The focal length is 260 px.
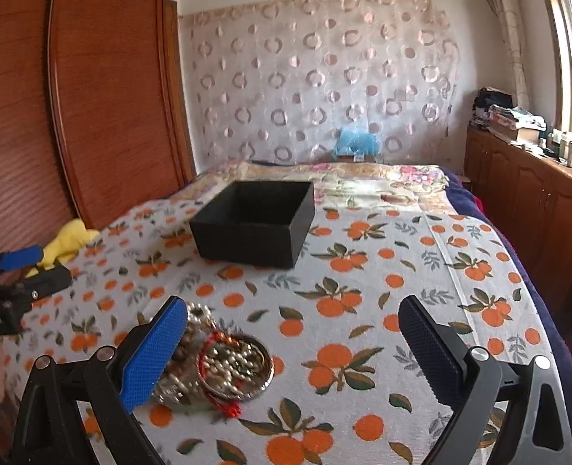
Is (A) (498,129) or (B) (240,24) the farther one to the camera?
(B) (240,24)

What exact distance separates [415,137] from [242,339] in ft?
6.988

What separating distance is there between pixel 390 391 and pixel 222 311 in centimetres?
17.3

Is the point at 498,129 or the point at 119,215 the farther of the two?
the point at 498,129

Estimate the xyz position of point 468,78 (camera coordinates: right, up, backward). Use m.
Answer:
(1.471, 1.245, -1.435)

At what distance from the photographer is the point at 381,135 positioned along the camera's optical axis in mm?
1923

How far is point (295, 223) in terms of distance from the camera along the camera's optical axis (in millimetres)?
285

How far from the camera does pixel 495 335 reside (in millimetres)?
169

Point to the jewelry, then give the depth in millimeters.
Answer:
(228, 364), 180 millimeters

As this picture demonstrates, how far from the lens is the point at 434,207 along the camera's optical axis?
0.971m

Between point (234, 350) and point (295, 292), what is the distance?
0.094 m

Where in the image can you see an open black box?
(257, 223)

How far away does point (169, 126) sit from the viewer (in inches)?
49.31

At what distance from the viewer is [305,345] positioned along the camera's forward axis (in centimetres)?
20.6

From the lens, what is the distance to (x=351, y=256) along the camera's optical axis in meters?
0.301

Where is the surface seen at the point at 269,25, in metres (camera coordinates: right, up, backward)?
(-0.150, 1.675, -1.615)

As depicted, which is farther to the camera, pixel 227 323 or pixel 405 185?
pixel 405 185

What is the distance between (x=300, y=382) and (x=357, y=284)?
12.1 cm

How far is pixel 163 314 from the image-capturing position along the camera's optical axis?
0.295 ft
